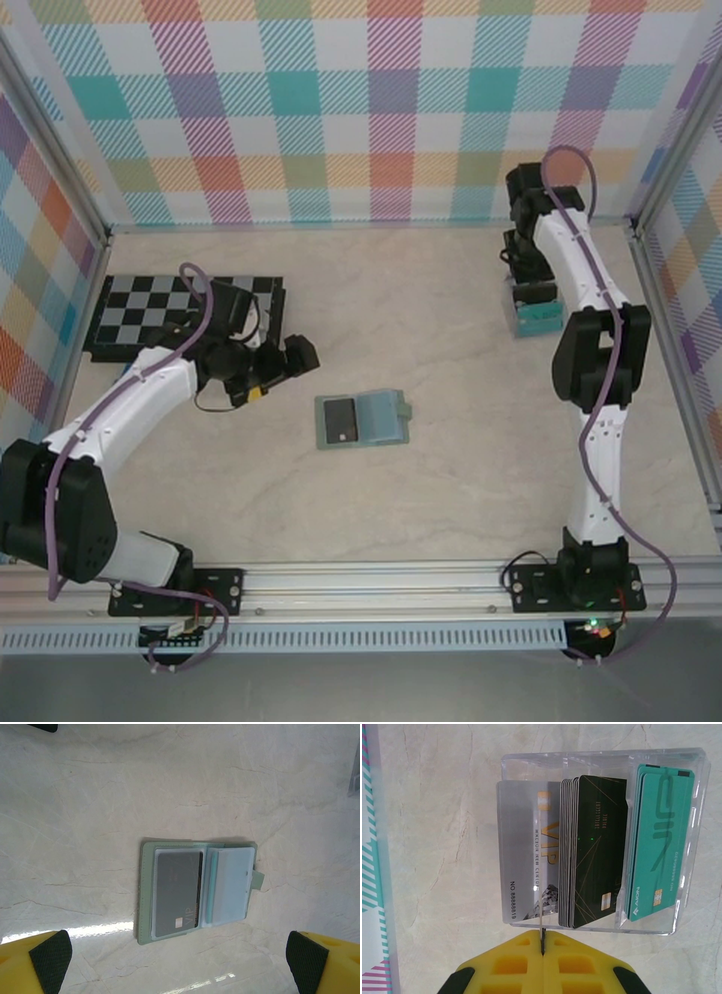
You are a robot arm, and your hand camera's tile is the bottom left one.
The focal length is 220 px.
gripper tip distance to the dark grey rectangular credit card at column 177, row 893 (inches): 5.3
